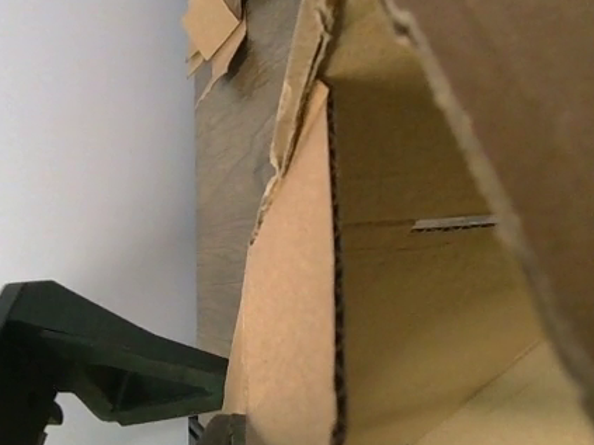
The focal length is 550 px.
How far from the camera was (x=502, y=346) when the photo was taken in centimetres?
20.5

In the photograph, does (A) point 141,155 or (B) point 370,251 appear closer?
(B) point 370,251

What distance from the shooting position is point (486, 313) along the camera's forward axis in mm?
182

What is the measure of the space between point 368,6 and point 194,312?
2.244 feet

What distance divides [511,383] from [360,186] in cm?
14.6

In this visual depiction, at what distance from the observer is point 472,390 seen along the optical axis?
0.233 m

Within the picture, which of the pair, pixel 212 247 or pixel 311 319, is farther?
pixel 212 247

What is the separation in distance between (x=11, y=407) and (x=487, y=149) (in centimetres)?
16.3

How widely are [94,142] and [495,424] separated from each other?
604 millimetres

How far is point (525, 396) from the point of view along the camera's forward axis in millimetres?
216

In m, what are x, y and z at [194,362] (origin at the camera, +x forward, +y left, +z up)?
(0.160, 0.031, -0.042)

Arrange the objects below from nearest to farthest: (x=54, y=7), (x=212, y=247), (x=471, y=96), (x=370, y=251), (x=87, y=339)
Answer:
1. (x=471, y=96)
2. (x=370, y=251)
3. (x=87, y=339)
4. (x=212, y=247)
5. (x=54, y=7)

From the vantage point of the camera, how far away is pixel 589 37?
0.077 m

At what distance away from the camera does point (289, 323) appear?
8.3 cm

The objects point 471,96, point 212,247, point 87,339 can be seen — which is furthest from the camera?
point 212,247

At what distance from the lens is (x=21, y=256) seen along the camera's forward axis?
63.9 cm

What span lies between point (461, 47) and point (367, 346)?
11.9 centimetres

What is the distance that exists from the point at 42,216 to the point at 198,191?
19.7 centimetres

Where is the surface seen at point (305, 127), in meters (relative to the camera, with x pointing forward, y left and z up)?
(0.095, -0.001, 0.016)

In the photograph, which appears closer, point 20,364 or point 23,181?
point 20,364

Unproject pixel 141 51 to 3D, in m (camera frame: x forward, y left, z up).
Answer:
(0.729, 0.210, 0.230)

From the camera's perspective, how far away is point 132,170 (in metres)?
0.710

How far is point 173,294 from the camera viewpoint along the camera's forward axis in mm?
719
